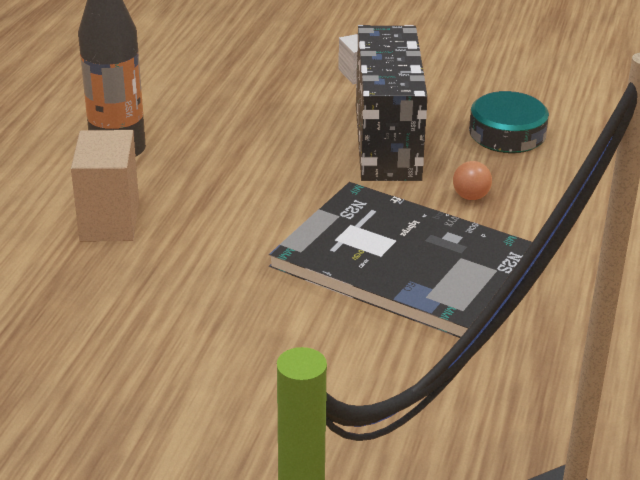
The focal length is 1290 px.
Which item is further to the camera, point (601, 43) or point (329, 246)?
point (601, 43)

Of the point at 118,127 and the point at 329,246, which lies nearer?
the point at 329,246

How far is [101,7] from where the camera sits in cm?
129.6

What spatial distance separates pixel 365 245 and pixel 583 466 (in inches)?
14.78

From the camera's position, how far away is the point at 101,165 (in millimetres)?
1216

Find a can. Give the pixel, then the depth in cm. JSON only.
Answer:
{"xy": [508, 122], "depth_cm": 139.0}

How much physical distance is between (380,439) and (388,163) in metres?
0.388

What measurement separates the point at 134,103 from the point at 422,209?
325 millimetres

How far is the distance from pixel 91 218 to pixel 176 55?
40.3cm

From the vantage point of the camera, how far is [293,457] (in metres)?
0.767

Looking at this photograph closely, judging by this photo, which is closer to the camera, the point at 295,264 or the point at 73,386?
the point at 73,386

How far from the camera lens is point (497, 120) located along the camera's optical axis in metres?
1.393

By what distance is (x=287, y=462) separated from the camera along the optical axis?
2.532ft

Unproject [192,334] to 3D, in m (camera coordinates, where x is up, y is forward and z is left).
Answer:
(-0.084, 1.145, 0.113)

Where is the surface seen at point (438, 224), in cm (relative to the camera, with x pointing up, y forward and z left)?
(1.5, 126.5, -11.6)

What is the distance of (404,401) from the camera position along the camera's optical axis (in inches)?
31.46

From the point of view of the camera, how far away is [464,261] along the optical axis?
1215 mm

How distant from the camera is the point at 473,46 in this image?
1616 mm
